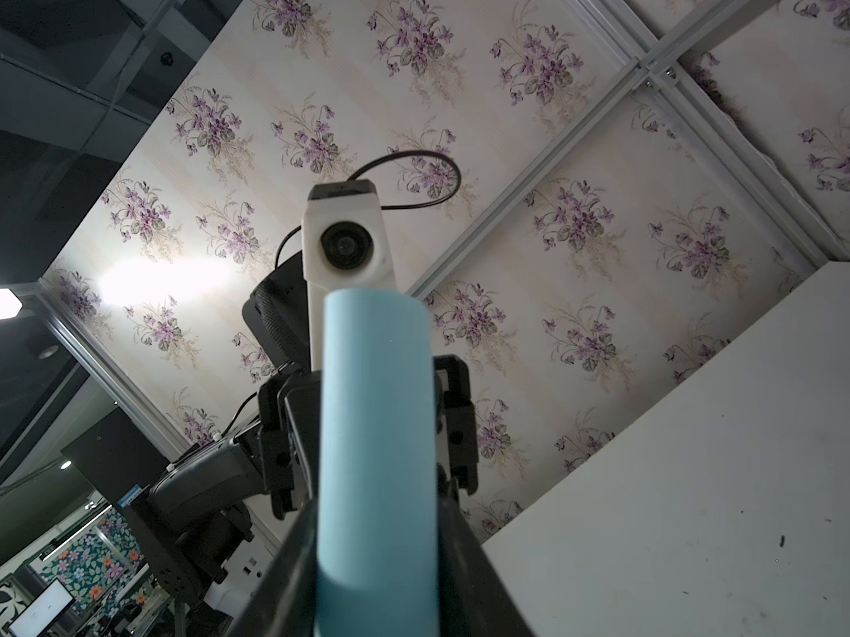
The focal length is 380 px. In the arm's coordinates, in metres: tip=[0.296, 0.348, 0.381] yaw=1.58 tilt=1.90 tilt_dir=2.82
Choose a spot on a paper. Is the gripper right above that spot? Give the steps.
Paper: at (374, 438)
Spot straight below the gripper: below the picture
Gap right in the picture ≈ 0.017 m
Gap up in the picture ≈ -0.016 m, ignoring height (the point only appears above the landing spot because of the viewpoint)
Picture right, in the arm's axes = (cos(yaw), sin(yaw)) = (cos(1.58), sin(1.58)) = (-0.009, 1.000)
Picture up, in the arm's axes = (-sin(yaw), cos(yaw)) = (-1.000, -0.009)
Move = gap right × picture right + gap up × picture up = 0.017 × (-0.009, 1.000) + (-0.016) × (-1.000, -0.009) = (0.016, 0.017) m
Target = tip + move = (0.296, 0.348) + (0.016, 0.017) = (0.312, 0.365) m
Length of the move = √(0.016² + 0.017²) = 0.023 m
Lined up (within 0.02 m)? 0.023 ≥ 0.02, so no
